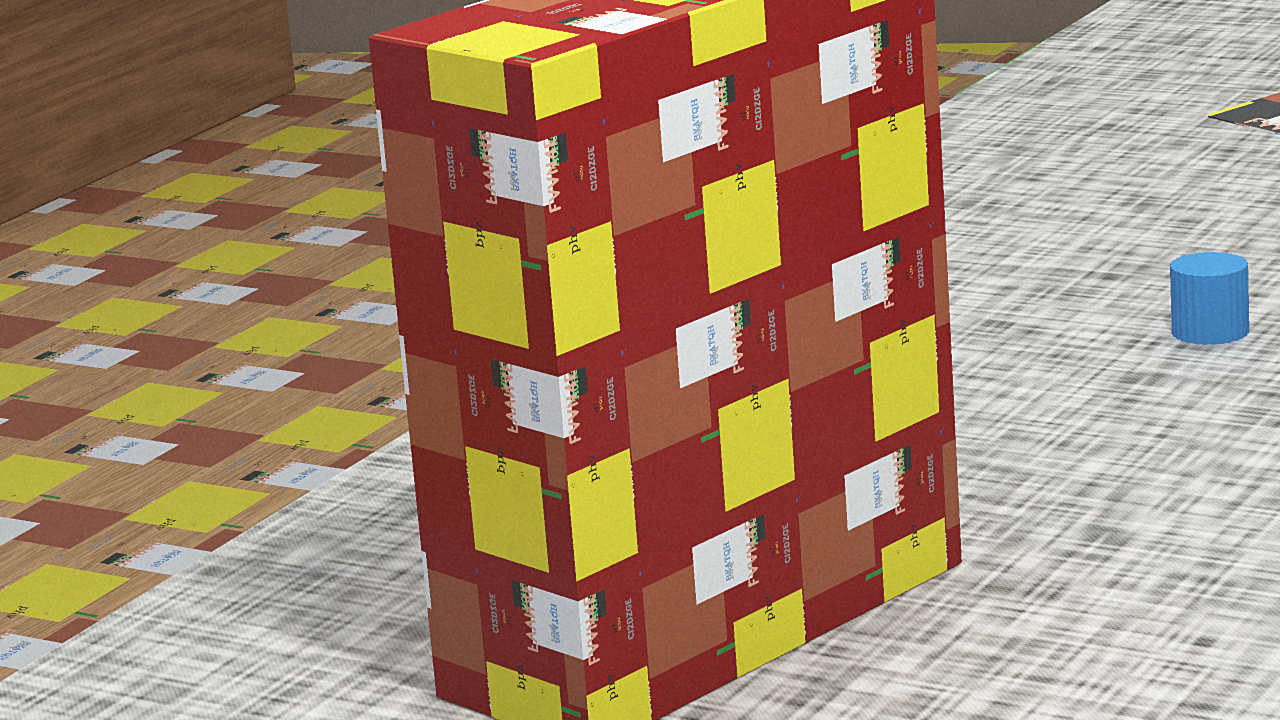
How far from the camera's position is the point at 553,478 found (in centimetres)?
99.1

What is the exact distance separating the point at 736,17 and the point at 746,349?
0.317 ft

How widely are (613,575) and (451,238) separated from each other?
0.344 ft

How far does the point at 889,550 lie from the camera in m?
1.095

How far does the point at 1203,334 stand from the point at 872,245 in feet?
0.881

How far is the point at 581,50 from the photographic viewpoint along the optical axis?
3.151 feet

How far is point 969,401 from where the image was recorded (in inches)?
49.57

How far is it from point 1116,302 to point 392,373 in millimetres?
2026

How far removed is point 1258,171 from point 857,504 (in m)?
0.466

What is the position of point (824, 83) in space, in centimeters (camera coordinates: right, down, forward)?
(5.3, -7.9, 103.4)

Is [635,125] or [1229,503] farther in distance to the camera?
[1229,503]

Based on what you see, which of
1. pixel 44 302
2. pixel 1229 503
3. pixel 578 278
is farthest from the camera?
pixel 44 302

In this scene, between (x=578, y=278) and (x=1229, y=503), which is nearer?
(x=578, y=278)

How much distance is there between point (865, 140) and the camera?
1052mm

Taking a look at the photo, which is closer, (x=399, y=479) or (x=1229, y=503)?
(x=1229, y=503)

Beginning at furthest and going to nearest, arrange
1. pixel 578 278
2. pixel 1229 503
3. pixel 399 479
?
pixel 399 479
pixel 1229 503
pixel 578 278

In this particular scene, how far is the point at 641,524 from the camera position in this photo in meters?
1.012

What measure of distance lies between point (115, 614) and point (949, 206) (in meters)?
0.469

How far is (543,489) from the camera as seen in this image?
0.995 meters

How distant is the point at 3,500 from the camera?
309.6 cm

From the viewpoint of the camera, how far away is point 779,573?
41.72 inches

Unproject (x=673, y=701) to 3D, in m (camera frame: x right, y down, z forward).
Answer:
(0.010, 0.098, 1.036)

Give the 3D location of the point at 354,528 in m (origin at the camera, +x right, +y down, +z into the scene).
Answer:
(-0.094, 0.056, 1.190)
